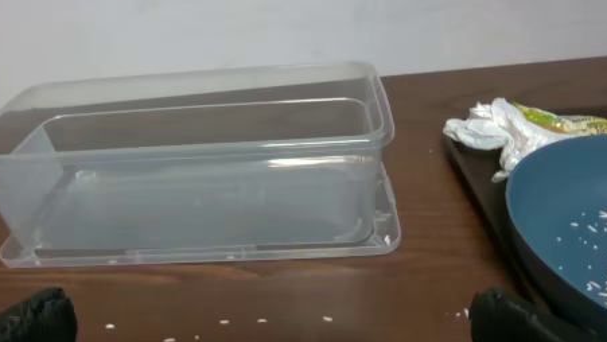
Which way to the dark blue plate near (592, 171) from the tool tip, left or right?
right
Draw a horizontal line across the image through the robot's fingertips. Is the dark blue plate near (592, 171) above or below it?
above
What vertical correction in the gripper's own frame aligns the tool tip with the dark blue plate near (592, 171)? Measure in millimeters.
down 85 mm
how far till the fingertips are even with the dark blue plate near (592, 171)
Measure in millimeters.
226 mm
